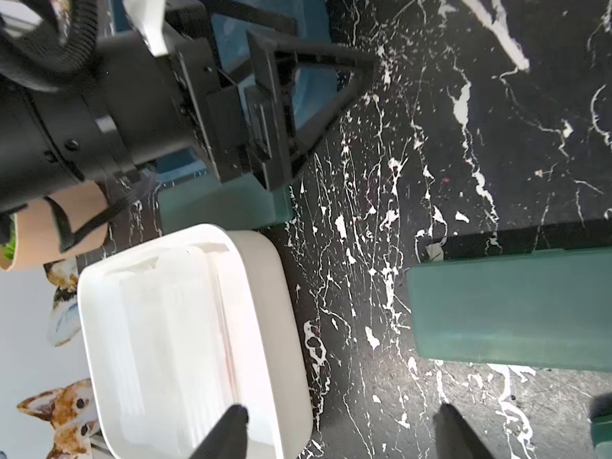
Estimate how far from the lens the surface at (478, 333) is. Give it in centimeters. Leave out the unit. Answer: 24.0
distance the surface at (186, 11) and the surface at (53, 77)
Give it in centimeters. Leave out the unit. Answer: 6.1
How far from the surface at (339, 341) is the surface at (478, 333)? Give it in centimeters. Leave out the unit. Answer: 14.4
